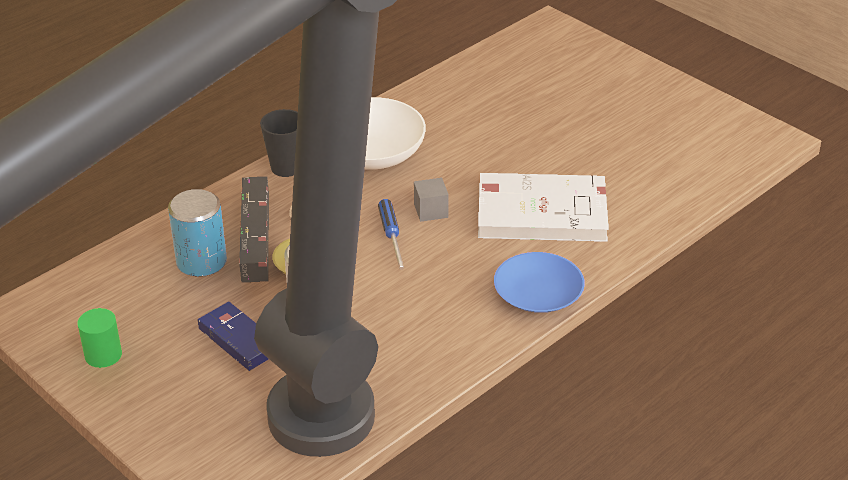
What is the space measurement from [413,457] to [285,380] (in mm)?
1242

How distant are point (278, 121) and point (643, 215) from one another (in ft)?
1.929

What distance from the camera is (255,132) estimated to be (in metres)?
4.043

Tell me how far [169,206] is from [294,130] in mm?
308

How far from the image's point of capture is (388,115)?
7.894ft

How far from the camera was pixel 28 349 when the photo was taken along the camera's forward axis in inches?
79.49

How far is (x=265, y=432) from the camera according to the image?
1897 millimetres

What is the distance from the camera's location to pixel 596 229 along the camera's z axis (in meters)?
2.177

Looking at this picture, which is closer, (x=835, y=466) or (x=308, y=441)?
(x=308, y=441)

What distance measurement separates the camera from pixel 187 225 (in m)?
2.068

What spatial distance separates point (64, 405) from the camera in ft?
6.353

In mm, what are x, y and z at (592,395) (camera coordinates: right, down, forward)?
(374, 345, 3259)

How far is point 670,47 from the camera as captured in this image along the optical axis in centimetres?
436.7

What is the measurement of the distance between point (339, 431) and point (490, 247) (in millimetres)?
453

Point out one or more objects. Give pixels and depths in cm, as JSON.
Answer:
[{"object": "book", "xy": [542, 207], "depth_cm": 221.7}, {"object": "can", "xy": [197, 232], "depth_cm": 207.7}]

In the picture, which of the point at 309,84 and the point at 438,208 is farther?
the point at 438,208

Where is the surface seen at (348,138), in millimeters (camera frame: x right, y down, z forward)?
(-83, -112, 1623)

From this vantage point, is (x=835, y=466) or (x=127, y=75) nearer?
(x=127, y=75)
